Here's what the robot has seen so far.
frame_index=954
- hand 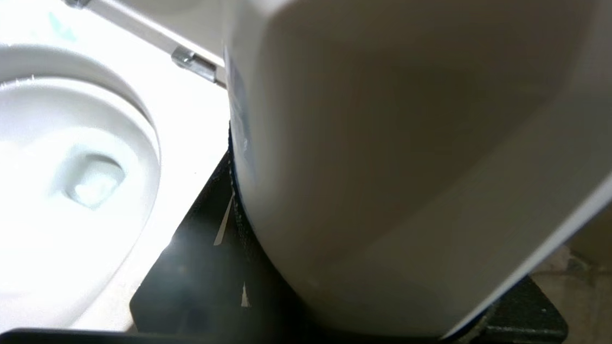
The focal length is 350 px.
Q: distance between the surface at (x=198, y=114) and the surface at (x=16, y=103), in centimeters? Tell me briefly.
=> 23.1 cm
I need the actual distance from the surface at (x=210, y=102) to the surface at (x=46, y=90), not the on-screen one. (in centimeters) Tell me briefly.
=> Around 20.8 cm.
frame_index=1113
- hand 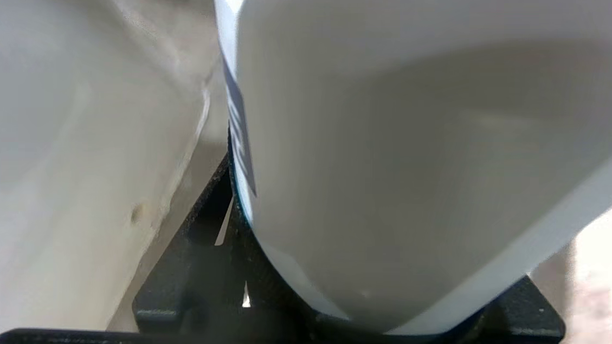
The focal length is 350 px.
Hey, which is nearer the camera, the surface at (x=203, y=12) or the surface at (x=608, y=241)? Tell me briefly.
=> the surface at (x=608, y=241)
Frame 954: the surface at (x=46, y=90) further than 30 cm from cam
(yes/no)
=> yes
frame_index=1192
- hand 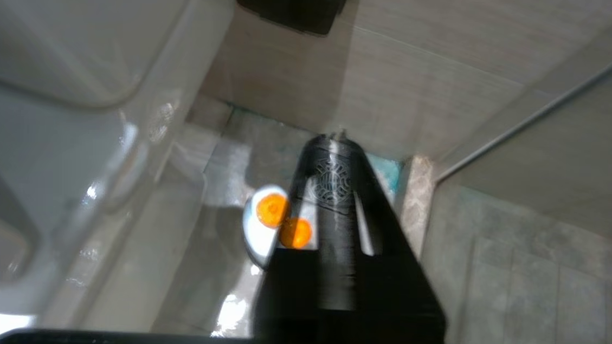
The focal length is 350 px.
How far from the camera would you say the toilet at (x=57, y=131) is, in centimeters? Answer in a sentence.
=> It's roughly 16.6 cm from the lens.
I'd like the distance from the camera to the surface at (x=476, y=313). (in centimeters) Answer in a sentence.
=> That's 57.8 cm.
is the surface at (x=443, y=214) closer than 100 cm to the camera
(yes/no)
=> yes
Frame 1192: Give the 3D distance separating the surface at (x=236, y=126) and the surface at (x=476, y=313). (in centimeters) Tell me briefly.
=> Best guess: 52.6 cm.
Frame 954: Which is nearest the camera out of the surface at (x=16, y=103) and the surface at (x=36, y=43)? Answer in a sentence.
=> The surface at (x=36, y=43) is nearer the lens.
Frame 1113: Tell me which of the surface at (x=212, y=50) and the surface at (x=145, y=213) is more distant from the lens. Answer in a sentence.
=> My answer is the surface at (x=212, y=50).
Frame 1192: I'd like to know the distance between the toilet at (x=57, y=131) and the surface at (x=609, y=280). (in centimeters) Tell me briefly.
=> Looks like 82.4 cm.
